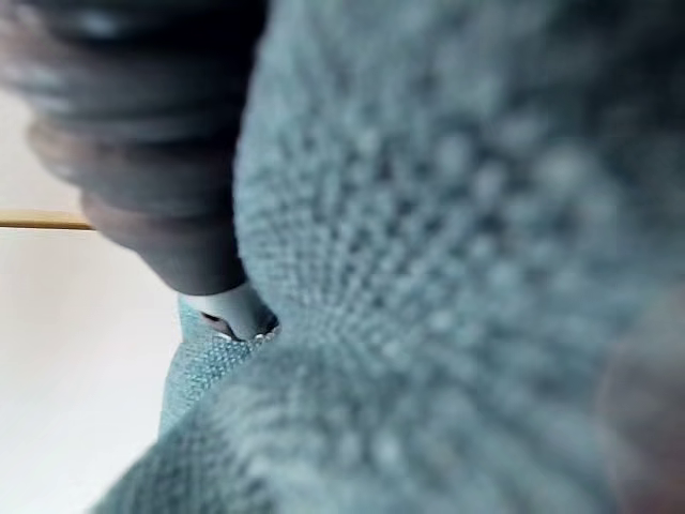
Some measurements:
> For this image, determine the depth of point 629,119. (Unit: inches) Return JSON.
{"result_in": 1.1}
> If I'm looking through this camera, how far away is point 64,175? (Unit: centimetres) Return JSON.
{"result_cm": 7.0}
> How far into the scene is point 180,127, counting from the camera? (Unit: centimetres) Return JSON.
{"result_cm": 6.1}
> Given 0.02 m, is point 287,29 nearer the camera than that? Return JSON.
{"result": false}
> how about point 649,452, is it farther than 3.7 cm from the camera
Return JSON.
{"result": true}
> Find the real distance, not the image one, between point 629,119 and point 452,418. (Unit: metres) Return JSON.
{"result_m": 0.052}
